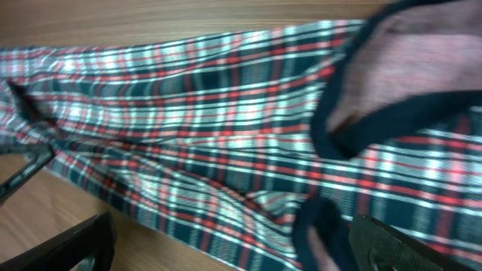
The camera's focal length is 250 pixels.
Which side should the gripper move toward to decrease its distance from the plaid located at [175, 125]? Left.
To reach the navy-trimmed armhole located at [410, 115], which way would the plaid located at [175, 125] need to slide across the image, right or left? Right.
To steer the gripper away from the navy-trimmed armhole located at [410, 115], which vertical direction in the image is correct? Down.
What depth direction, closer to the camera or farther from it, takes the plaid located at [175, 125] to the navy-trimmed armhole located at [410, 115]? Closer.
